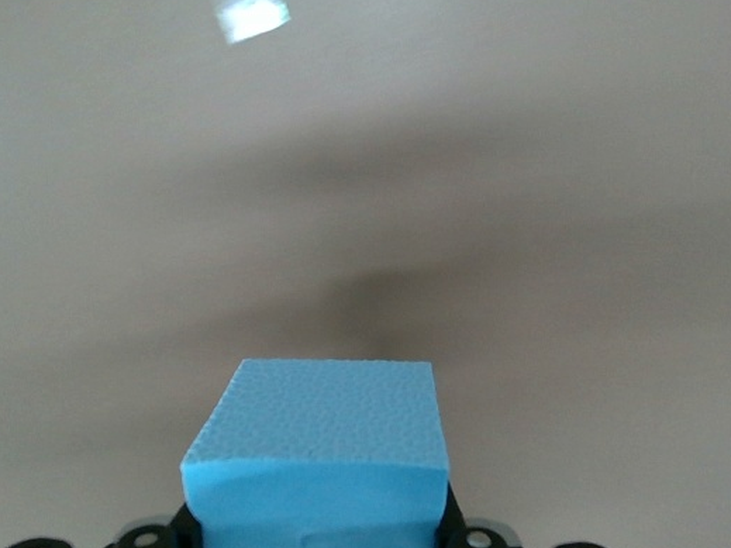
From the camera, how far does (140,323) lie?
299mm

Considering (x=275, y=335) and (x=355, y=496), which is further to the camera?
(x=275, y=335)

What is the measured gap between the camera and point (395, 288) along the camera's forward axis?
0.953 ft

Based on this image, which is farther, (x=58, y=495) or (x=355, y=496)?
(x=58, y=495)

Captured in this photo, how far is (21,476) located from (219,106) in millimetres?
266

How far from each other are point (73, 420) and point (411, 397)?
26.1 cm

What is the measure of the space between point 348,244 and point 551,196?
0.343 feet

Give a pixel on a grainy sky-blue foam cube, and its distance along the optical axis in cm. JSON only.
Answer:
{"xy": [319, 479], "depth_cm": 11.8}

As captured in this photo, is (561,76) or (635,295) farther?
(635,295)

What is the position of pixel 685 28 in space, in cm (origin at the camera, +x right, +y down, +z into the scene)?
(14.3, -11.0, 24.5)

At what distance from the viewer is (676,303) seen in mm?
293

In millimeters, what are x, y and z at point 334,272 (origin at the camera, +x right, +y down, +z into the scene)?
(-16, -1, 288)

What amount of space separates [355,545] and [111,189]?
0.223m

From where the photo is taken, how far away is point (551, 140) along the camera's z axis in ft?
0.862

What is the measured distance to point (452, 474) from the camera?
13.13 inches

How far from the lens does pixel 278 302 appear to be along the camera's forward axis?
29.4 cm

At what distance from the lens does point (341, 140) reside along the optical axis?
0.865 feet

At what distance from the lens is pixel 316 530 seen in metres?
0.119
